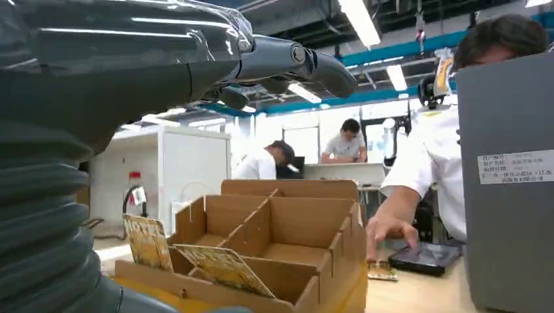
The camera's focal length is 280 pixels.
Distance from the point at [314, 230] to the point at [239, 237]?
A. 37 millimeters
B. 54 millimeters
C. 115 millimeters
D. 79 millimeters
D. 79 millimeters
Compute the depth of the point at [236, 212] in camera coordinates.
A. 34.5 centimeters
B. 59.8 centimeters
A. 34.5 centimeters
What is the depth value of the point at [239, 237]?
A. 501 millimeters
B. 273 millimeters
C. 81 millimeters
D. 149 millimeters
B. 273 millimeters
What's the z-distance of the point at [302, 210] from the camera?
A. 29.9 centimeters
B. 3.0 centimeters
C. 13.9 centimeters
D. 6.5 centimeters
A. 29.9 centimeters
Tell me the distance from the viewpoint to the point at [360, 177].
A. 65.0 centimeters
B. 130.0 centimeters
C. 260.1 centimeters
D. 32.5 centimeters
C. 260.1 centimeters
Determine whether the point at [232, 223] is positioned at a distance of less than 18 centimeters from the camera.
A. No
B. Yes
A. No
